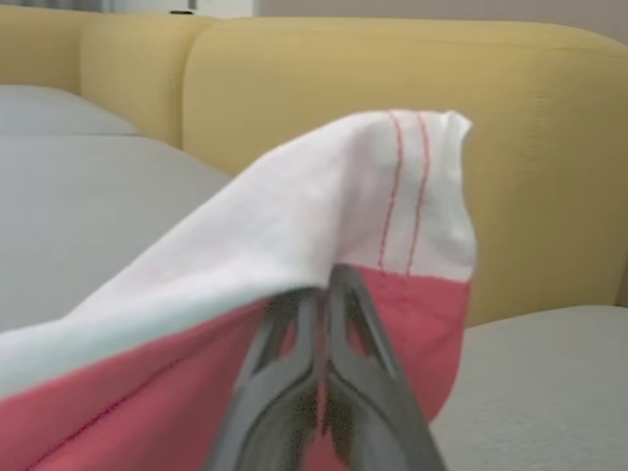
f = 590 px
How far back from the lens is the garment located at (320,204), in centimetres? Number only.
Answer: 10.4
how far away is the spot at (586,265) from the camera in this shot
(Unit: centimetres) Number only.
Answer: 80.7
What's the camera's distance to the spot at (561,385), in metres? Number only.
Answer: 0.468
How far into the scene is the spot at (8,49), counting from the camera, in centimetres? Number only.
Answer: 242.9
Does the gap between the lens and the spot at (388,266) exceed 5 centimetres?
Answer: yes
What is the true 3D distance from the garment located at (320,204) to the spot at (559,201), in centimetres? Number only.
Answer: 70.0
